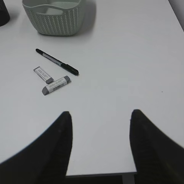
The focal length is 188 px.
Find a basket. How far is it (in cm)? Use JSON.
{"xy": [54, 17], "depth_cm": 46.5}
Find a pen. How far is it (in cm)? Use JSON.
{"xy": [56, 62], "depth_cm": 45.5}
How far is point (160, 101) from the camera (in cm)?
39.8
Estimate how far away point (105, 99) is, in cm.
40.0
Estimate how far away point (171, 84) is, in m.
0.426
